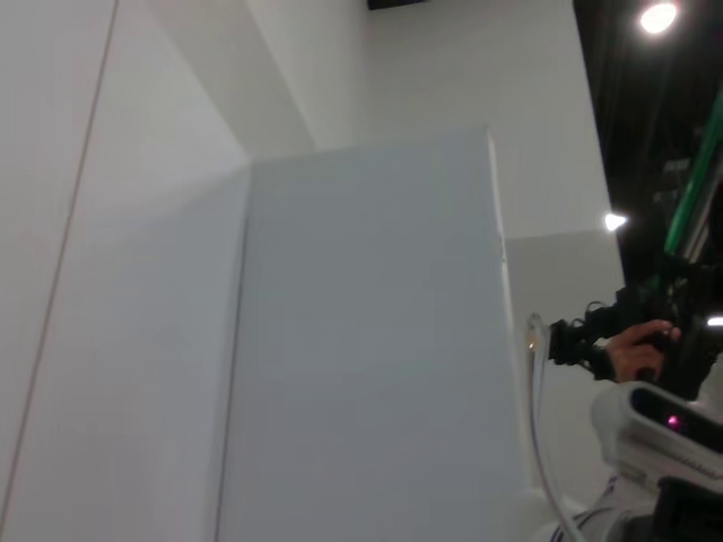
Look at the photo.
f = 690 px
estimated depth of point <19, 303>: 0.56 meters
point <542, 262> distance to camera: 2.15 meters
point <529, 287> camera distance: 2.12 meters
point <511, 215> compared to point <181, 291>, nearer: point <181, 291>
